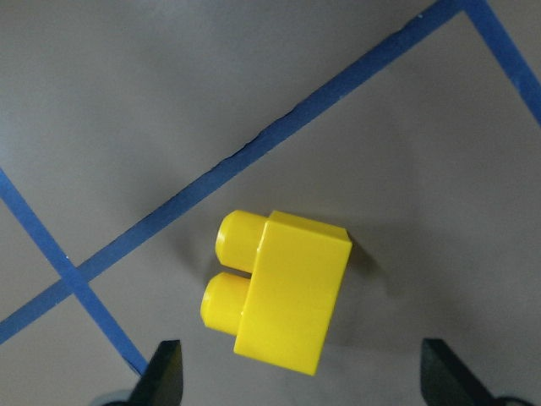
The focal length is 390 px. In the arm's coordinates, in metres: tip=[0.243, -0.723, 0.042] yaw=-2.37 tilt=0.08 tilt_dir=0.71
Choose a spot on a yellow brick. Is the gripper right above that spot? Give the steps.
Yellow brick: at (283, 291)
Spot straight below the gripper: (303, 335)
Error right in the image: about -0.008 m
Error up in the image: about 0.019 m
Image right, in the arm's axes = (cos(yaw), sin(yaw)) = (cos(-2.37), sin(-2.37)) = (-0.717, -0.697)
Image up, in the arm's axes = (-sin(yaw), cos(yaw)) = (0.697, -0.717)
Move = error right * image right + error up * image up = -0.008 * (-0.717, -0.697) + 0.019 * (0.697, -0.717) = (0.019, -0.008) m
New position = tip + move = (0.243, -0.723) + (0.019, -0.008) = (0.262, -0.731) m
Distance to move = sqrt(0.019^2 + (-0.008)^2) = 0.021 m
Lined up (within 0.02 m)? 0.021 >= 0.02, so no
